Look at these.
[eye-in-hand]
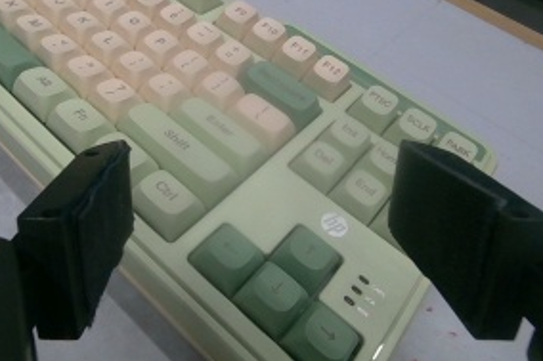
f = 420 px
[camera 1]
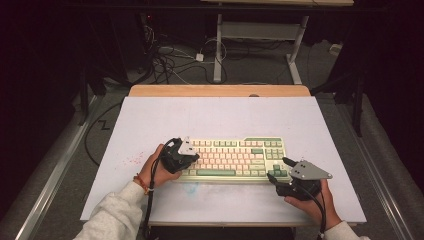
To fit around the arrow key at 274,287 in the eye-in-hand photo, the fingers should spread 1.7 centimetres.
